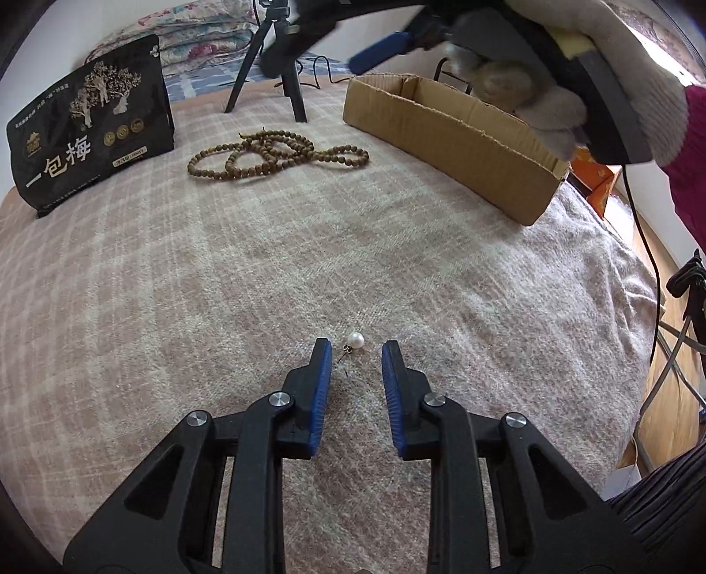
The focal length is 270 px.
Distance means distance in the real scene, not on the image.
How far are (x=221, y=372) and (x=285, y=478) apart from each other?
2.33 inches

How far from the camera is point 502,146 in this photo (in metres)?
0.187

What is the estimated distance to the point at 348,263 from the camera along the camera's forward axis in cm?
16.8

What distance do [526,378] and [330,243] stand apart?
0.153 meters

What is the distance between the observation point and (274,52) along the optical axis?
100 mm

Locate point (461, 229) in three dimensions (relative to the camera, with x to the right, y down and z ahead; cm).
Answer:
(8.6, -3.9, 20.4)

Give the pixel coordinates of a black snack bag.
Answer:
[88,119]

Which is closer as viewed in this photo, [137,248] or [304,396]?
[304,396]

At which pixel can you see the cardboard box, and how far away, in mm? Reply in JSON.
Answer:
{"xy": [446, 133], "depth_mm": 217}

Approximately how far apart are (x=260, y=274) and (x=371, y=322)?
0.070 metres

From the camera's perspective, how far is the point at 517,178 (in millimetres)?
197

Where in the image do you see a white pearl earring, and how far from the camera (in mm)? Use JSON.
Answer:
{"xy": [355, 340], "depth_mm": 132}

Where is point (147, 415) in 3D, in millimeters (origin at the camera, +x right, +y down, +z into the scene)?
(-104, 69, 94)

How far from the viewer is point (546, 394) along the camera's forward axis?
12.8 centimetres

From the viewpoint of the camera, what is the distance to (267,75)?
11.1 cm

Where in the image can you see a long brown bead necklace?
(274,152)

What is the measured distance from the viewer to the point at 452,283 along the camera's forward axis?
0.170m

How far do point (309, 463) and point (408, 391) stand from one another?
6.1 centimetres

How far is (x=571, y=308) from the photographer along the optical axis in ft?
0.564

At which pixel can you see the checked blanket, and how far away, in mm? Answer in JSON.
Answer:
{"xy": [221, 274], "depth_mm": 150}

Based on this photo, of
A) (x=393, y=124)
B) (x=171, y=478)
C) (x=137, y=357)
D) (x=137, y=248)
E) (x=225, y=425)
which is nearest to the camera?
(x=171, y=478)

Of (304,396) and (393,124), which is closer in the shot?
(304,396)
